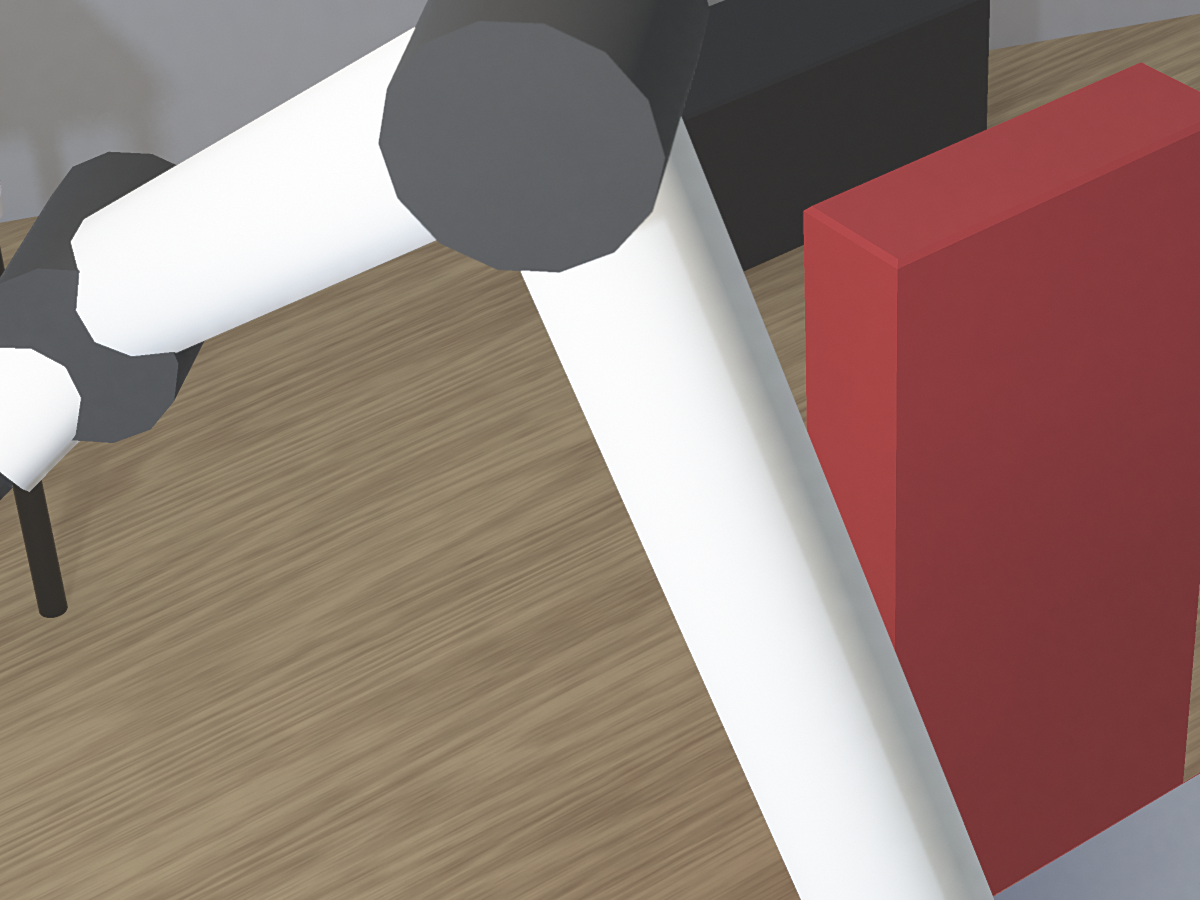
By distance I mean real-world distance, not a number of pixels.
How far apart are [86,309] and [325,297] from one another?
2.29m

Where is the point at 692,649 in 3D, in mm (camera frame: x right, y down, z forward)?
(27, 58, 844)

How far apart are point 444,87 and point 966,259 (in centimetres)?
122.2

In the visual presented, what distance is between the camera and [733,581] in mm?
814

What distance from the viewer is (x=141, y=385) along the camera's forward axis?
1010 mm

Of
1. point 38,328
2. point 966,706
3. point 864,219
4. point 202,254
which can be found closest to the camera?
point 202,254

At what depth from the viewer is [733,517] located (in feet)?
2.63

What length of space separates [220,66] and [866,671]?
104.71 inches

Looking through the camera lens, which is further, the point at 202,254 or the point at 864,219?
the point at 864,219

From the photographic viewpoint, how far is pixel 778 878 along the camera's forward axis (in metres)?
2.48

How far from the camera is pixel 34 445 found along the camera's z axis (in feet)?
3.34

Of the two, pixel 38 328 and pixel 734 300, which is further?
pixel 38 328

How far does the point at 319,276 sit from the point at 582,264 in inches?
6.00

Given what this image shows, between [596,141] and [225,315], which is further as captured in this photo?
[225,315]

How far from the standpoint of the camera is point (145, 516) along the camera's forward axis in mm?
2953

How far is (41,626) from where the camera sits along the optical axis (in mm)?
2817

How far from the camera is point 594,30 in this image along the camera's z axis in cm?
71.5

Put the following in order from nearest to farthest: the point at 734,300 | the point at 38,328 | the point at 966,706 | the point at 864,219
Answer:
1. the point at 734,300
2. the point at 38,328
3. the point at 864,219
4. the point at 966,706

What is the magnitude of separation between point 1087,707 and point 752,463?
1.49m

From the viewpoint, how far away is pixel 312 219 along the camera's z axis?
83.9cm

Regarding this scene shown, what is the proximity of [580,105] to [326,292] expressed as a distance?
257.8 centimetres

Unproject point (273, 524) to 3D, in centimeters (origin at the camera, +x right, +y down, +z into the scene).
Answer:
(-32.7, 7.5, 293.0)

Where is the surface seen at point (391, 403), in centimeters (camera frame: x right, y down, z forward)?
(-22.0, -4.9, 309.3)
